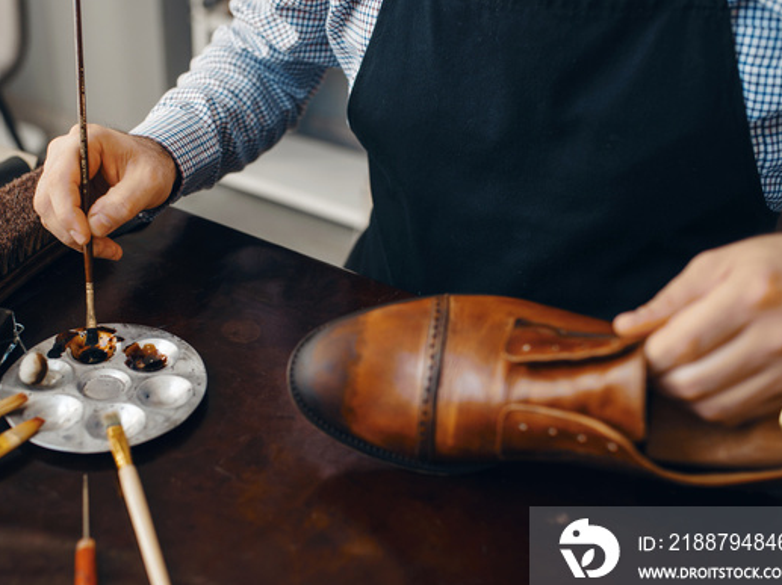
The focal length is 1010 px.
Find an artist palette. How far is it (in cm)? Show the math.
Location: (111, 392)
Opposite edges: (8, 416), (204, 374)
Apparent size = sqrt((204 - 8)^2 + (416 - 374)^2) = 200 px
True size: about 13.7 cm
Depth = focal length * true size / apparent size = 1010 * 13.7 / 200 = 69.2 cm
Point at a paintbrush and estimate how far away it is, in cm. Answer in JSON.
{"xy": [145, 538], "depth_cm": 58.3}
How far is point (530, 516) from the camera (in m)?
0.634
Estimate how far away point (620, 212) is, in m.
0.788
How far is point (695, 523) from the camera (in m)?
0.631
